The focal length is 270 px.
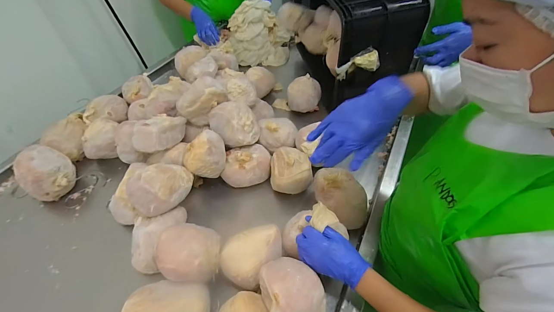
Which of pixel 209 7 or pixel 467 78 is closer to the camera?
pixel 467 78

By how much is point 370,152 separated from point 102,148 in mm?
749

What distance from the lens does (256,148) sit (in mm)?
764

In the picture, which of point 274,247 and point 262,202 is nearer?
point 274,247

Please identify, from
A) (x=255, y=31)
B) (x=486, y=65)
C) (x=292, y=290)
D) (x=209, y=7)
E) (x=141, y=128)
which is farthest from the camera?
(x=209, y=7)

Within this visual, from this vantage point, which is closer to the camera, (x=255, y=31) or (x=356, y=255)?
(x=356, y=255)

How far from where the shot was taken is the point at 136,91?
95.6 centimetres

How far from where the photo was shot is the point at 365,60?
76.4 cm

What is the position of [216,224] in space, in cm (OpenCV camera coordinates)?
(-16.0, 18.1, 71.9)

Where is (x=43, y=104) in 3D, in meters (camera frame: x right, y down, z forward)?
(-0.914, -0.200, 1.060)

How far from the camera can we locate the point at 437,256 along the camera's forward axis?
40.4 cm

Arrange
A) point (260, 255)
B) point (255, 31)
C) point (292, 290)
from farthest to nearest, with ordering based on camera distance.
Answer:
point (255, 31)
point (260, 255)
point (292, 290)

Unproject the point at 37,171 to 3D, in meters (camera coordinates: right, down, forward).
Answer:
(-0.602, 0.038, 0.680)

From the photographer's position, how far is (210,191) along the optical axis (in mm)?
772

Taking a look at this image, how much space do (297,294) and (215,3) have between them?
138.7cm

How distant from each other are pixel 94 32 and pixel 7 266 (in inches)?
39.68

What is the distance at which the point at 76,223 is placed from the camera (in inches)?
27.82

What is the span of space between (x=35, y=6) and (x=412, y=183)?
4.395 feet

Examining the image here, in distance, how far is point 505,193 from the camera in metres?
0.295

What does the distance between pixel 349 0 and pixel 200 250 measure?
28.66 inches

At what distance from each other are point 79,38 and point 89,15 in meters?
0.111

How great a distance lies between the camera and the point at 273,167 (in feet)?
2.366

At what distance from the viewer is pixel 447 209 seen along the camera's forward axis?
0.352 meters
